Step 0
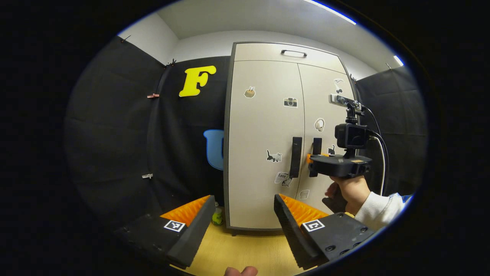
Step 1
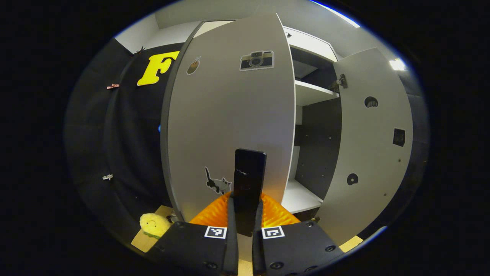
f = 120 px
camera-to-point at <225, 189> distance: 14.3 cm.
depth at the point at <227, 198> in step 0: 43.4 cm.
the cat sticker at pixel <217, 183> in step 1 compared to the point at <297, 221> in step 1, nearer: The point at <297, 221> in step 1.
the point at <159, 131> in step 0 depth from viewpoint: 81.8 cm.
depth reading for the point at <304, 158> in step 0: 39.0 cm.
